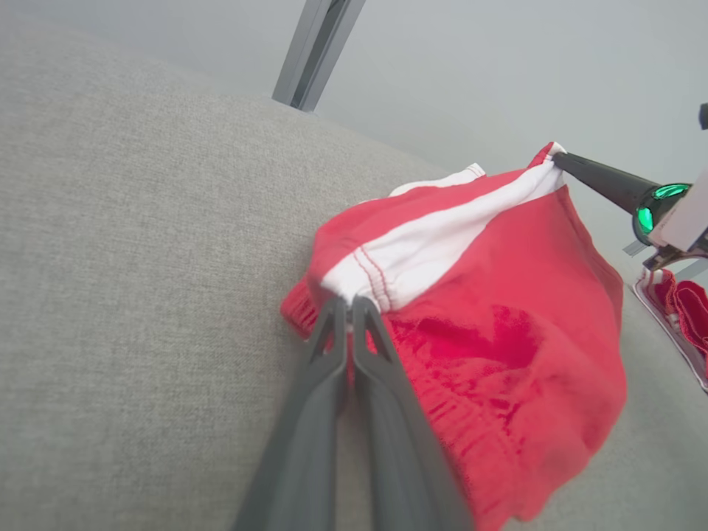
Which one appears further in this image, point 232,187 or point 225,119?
point 225,119

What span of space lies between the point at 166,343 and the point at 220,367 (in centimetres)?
2.0

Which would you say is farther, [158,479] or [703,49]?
[703,49]

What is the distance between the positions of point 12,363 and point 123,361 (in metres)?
0.028

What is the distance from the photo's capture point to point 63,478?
0.089 m

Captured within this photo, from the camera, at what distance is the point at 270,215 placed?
18.9cm

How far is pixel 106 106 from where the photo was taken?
0.190m

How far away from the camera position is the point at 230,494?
0.339 feet

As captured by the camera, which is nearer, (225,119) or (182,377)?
(182,377)

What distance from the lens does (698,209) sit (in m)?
0.215

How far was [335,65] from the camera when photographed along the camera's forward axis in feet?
1.850

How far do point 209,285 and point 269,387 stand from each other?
0.048 m

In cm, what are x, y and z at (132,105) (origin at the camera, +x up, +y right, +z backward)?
(8.9, -12.3, -20.2)

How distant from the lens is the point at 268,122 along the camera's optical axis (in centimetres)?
26.0

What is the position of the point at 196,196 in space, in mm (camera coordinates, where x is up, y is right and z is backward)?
(33, -75, -174)

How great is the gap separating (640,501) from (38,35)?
43.8cm

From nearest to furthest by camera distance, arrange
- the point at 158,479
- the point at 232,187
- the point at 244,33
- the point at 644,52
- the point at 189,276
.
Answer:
the point at 158,479 → the point at 189,276 → the point at 232,187 → the point at 244,33 → the point at 644,52

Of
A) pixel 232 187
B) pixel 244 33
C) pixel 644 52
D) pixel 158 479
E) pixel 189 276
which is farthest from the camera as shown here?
pixel 644 52

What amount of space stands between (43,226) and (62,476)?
8.8 centimetres

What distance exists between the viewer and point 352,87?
592 mm

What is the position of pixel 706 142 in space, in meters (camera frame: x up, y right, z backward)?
(0.269, 0.768, -0.761)

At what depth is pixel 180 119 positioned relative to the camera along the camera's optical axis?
0.697 feet

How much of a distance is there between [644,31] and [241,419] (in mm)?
808
